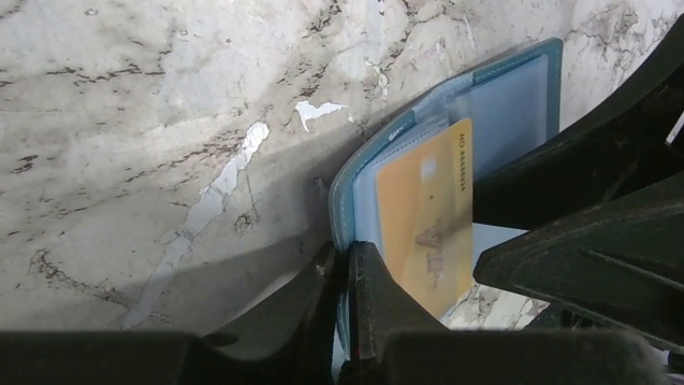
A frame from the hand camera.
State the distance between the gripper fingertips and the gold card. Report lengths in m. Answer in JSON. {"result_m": 0.042}
